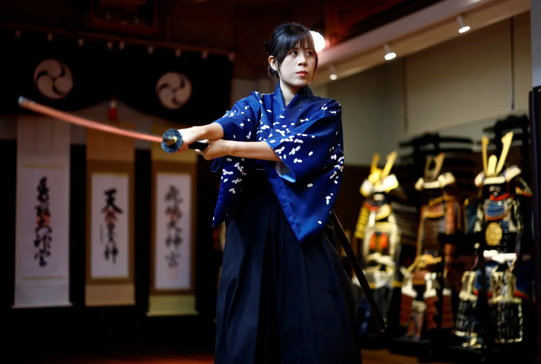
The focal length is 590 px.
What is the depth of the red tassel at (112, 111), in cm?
565.6
